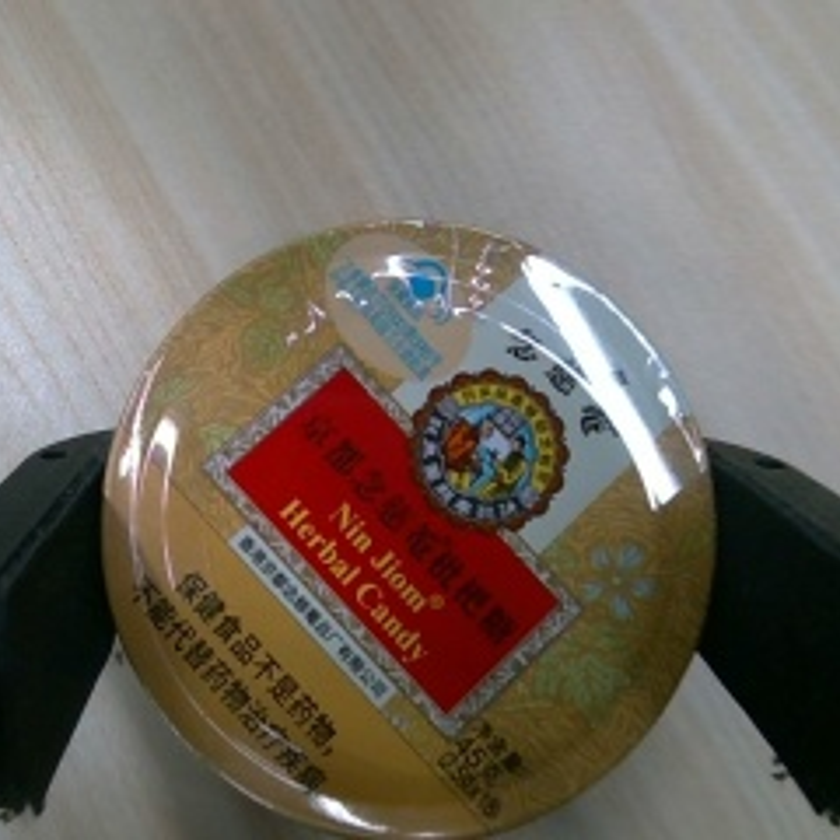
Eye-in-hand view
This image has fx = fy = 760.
Is the width of the red label larger than 1 inch? Yes or no?
Answer:
no
With respect to the round gold candy tin seen at (411, 495), what is the relative position of the red label seen at (428, 575) along the camera's left/right, up/down and forward/back axes? Answer in inches.
Answer:
0.1 inches right, then 0.4 inches down, then 0.0 inches back
